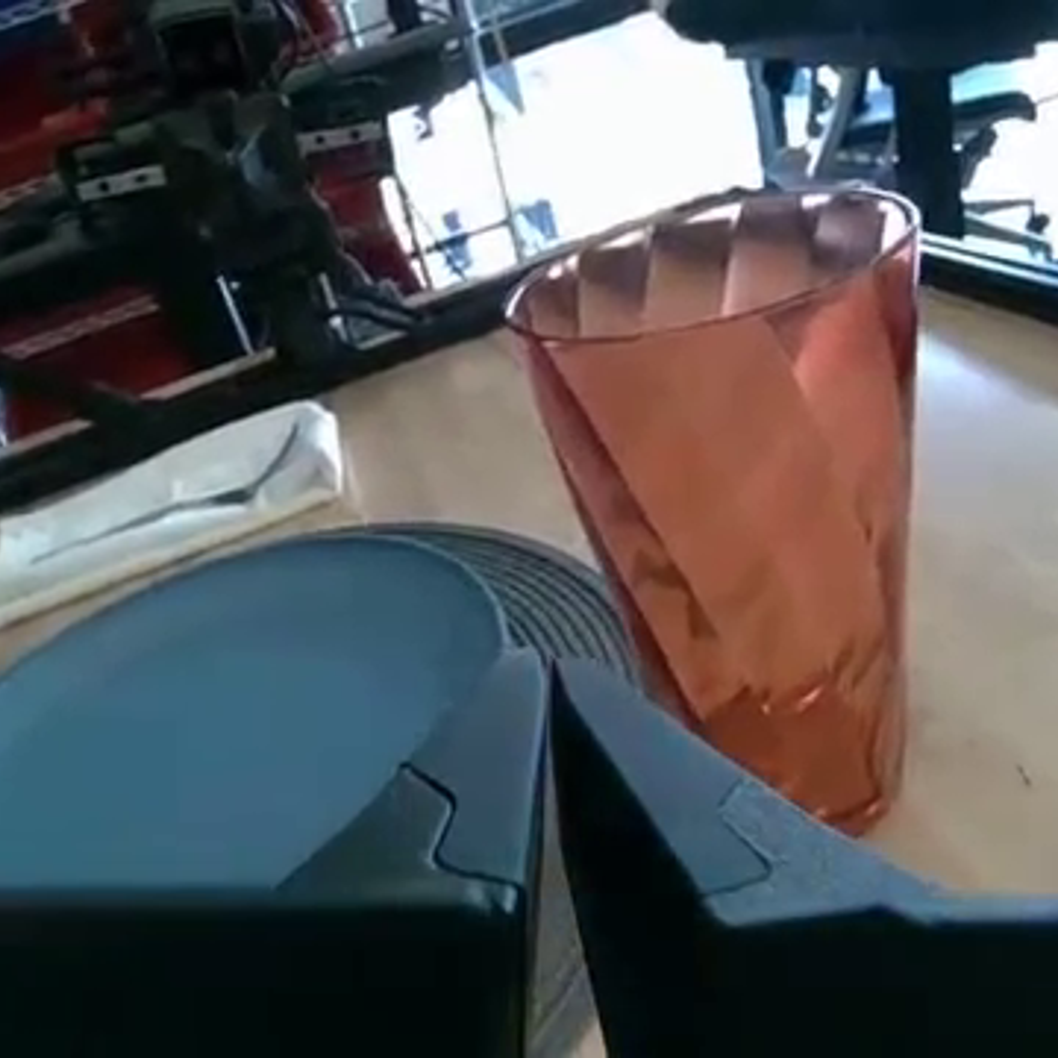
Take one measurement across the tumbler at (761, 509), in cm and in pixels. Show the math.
True span ≈ 7.2 cm
Edges: (577, 509), (906, 509)
Apparent span = 906 - 577 = 329 px
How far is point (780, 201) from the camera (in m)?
0.236
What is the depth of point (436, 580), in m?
0.410
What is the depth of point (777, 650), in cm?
22.1
